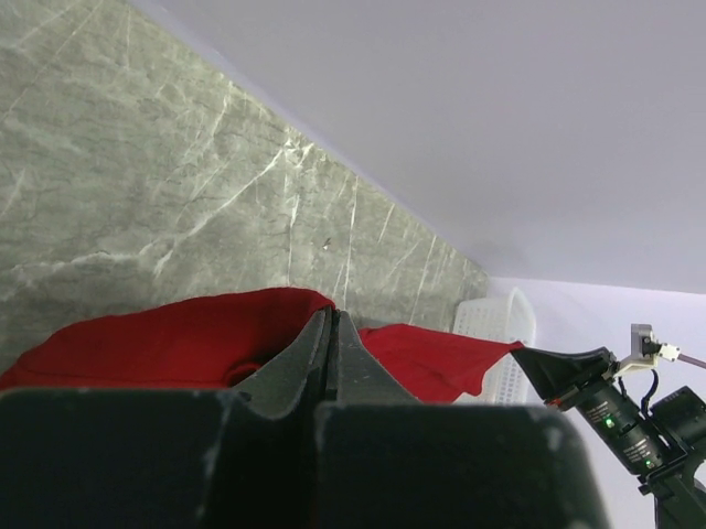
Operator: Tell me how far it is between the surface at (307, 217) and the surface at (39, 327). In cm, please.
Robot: From the surface at (307, 217) to the surface at (39, 327) it is 24.4 centimeters.
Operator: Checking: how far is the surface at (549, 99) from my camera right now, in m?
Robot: The distance from the camera to the surface at (549, 99) is 0.306 meters.
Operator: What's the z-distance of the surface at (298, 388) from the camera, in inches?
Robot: The distance from the camera to the surface at (298, 388) is 3.2 inches.
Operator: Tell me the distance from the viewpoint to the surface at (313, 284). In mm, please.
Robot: The distance between the lens and the surface at (313, 284) is 446 millimeters.
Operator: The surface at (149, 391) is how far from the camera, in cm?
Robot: Along the camera's viewing axis, the surface at (149, 391) is 3.4 centimeters out.
